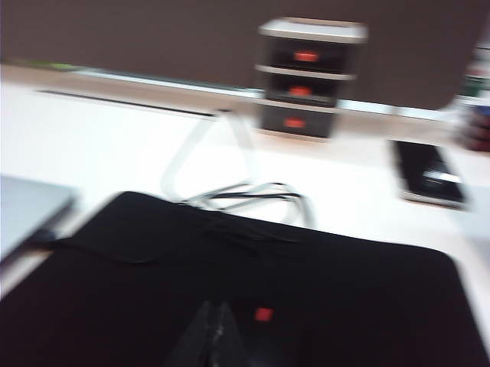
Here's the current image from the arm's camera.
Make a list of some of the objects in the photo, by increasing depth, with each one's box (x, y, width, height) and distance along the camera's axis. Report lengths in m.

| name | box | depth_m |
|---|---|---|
| small red cube | [255, 307, 18, 15] | 0.238 |
| black mat | [0, 193, 488, 174] | 0.266 |
| silver laptop | [0, 175, 74, 86] | 0.329 |
| black smartphone | [394, 141, 72, 67] | 0.440 |
| small drawer organizer | [256, 18, 111, 120] | 0.493 |

